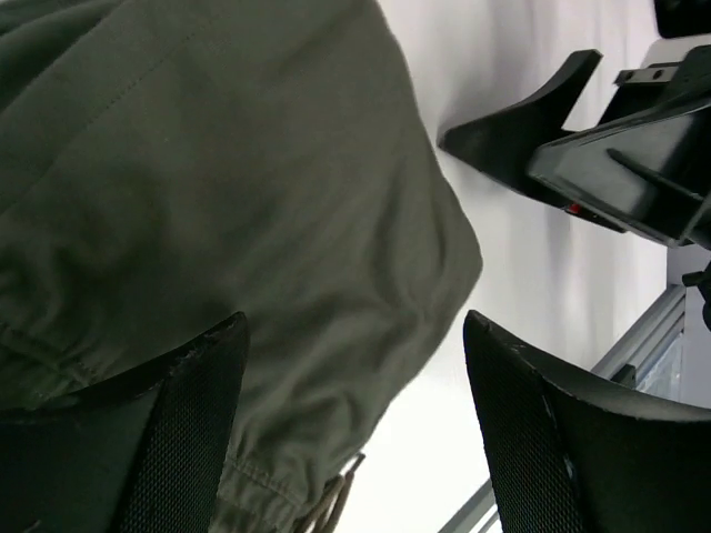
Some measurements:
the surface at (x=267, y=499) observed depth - 20.5 centimetres
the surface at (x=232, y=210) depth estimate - 17.2 centimetres
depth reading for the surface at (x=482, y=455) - 36.2 centimetres
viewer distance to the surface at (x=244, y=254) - 18.1 centimetres
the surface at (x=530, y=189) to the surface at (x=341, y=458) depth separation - 5.2 centimetres
